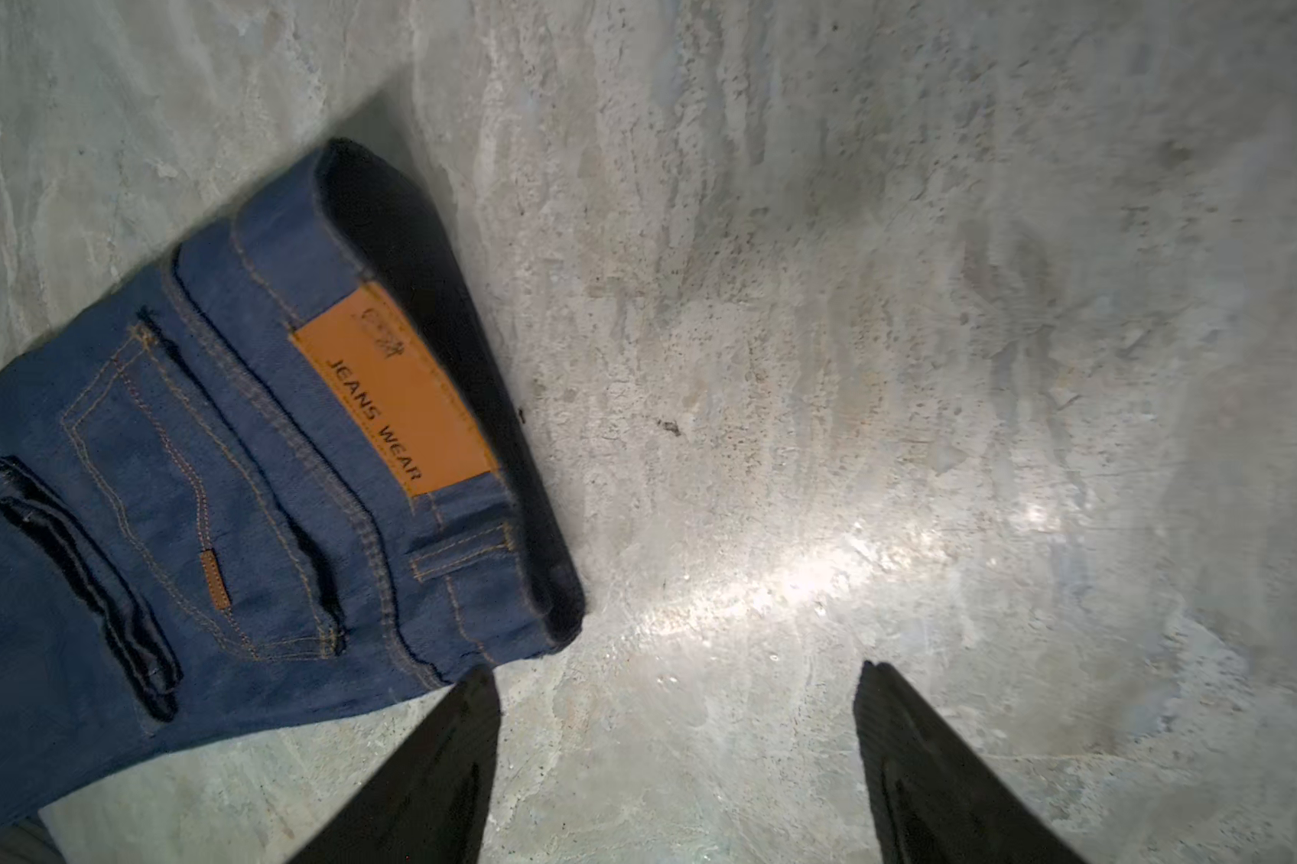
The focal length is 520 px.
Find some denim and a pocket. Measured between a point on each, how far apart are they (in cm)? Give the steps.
Denim: pixel (163, 438), depth ≈ 24.0 cm
Pocket: pixel (209, 531), depth ≈ 24.8 cm
Difference in the image plane ≈ 4.5 cm
Depth difference = 24.8 - 24.0 = 0.8 cm
Straight-line distance = √(difference in the image plane² + depth difference²) = √(4.5² + 0.8²) = 4.6 cm
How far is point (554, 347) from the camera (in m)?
0.180
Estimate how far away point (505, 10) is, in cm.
16.1
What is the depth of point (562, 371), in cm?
18.2
